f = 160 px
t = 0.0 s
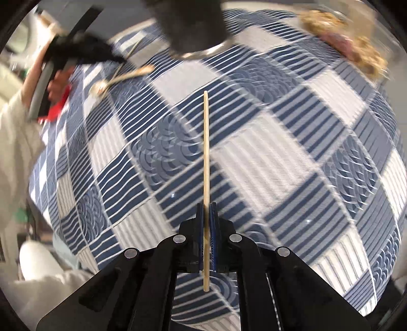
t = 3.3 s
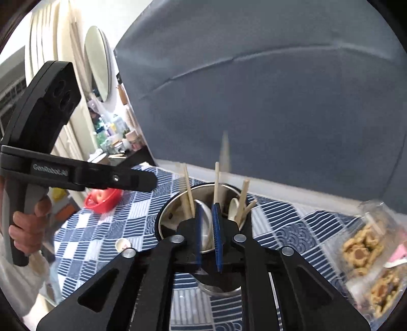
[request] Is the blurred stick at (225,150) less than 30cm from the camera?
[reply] nope
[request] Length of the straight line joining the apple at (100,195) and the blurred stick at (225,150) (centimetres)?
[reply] roughly 44.9cm
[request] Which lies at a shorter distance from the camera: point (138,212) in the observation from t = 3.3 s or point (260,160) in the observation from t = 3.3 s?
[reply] point (260,160) in the observation from t = 3.3 s
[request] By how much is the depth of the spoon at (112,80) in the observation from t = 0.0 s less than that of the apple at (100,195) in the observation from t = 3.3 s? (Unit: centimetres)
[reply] 23.4cm
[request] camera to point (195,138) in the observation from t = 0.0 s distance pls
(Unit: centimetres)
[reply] roughly 15.6cm
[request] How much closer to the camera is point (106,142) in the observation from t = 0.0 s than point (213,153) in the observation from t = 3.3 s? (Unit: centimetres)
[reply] 27.3cm
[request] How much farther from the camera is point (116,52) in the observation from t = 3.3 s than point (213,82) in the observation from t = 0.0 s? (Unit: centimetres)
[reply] 31.7cm
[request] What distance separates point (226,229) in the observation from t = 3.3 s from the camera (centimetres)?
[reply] roughly 9.3cm
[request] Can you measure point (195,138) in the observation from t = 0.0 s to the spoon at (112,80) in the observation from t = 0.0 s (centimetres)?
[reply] roughly 23.1cm
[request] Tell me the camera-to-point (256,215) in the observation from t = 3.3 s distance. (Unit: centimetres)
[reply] roughly 31.9cm
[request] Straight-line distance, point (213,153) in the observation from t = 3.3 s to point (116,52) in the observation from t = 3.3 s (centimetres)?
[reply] roughly 64.9cm
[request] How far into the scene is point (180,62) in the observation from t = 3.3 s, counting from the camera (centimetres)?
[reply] roughly 34.0cm
